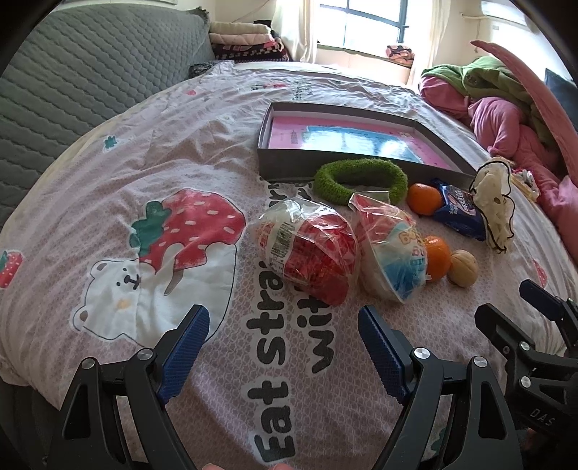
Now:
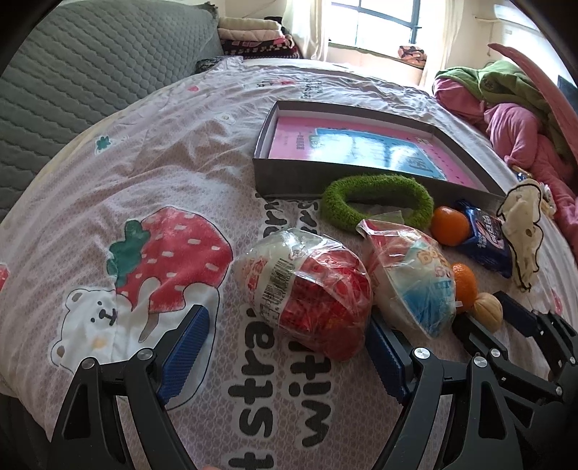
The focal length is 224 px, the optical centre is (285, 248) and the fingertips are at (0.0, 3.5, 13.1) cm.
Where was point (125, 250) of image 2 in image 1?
[147, 226]
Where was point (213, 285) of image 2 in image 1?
[231, 243]
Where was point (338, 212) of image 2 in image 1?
[328, 187]
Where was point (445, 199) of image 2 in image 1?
[420, 178]
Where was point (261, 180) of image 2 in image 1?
[264, 167]
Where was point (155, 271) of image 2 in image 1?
[178, 238]
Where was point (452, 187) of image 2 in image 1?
[427, 168]
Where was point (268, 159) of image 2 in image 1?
[268, 149]
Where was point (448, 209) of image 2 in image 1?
[422, 185]
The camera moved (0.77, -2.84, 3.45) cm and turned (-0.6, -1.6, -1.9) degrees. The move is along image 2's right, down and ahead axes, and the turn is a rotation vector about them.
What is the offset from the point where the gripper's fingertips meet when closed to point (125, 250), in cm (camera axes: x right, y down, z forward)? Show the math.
In image 1: (147, 226)
Lens distortion: too large to triangulate
Depth by eye ~ 14.8 cm
Right of the camera ~ -13.0 cm
Down from the camera ~ 0.1 cm
From the fingertips = (right, down, depth) - fingertips = (-13.0, 0.1, 14.8) - (0.0, 3.5, 13.1) = (-13.0, -3.4, 1.7) cm
Between the fingers? no
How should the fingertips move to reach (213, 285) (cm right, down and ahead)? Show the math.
In image 1: (231, 243)
Lens distortion: small
With the camera's turn undone = (231, 243) rotated by (0.6, 1.6, 1.9) degrees = (238, 239)
Shift in y = 239 - 285 = -46 px
Pixels from centre = 239 - 248 = -9 px
Depth = (focal length * move down - pixels from centre * move ahead) / shift = (224 * (-2.84) - (-9) * 3.45) / (-46) = (-636.16 - (-31.05)) / (-46) = -605.11 / (-46) = 13.2 cm
Right of the camera ~ -4.5 cm
Down from the camera ~ 2.3 cm
From the fingertips = (right, down, depth) - fingertips = (-4.5, 2.3, 13.2) - (0.0, 3.5, 13.1) = (-4.5, -1.2, 0.1) cm
Between the fingers? maybe
